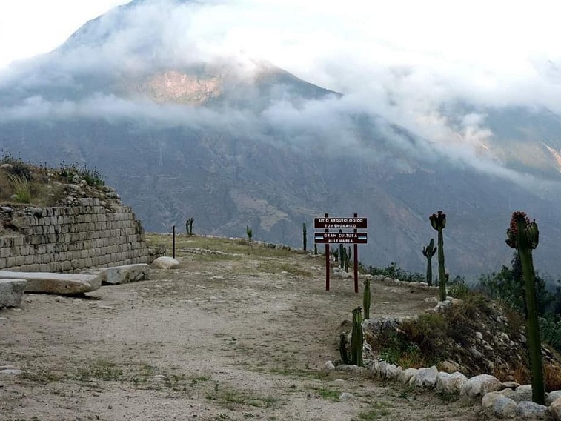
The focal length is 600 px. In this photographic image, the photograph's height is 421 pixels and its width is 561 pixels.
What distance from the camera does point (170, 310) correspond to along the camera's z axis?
13.9 metres

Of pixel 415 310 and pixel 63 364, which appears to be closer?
pixel 63 364

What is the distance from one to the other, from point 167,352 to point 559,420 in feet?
20.2

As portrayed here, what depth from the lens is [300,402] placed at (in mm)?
6988

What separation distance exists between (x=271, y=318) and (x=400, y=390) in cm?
624

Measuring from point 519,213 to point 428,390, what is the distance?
2578mm

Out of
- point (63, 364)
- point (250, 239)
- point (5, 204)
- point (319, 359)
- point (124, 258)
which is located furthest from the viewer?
point (250, 239)

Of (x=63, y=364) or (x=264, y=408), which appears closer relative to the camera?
(x=264, y=408)

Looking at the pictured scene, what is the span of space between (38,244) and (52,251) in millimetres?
637

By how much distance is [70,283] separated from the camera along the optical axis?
14.3m

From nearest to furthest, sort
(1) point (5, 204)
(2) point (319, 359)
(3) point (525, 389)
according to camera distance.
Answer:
1. (3) point (525, 389)
2. (2) point (319, 359)
3. (1) point (5, 204)

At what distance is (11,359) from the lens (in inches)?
310

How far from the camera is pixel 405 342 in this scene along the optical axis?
488 inches

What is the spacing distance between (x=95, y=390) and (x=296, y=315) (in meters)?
8.01

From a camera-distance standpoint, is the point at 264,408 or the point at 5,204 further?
the point at 5,204

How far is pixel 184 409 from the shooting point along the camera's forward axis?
6.11m

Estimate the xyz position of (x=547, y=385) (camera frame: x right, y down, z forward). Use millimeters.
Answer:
(3250, 2135, 7342)

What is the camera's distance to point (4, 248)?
52.1ft

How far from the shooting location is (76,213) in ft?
61.5

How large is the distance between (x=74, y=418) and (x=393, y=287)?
16.1 m

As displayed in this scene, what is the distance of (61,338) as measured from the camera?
10190 millimetres

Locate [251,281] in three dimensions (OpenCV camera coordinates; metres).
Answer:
(-0.92, 2.26, 19.27)

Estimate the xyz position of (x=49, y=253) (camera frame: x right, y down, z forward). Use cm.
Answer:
(-669, 125, 1744)
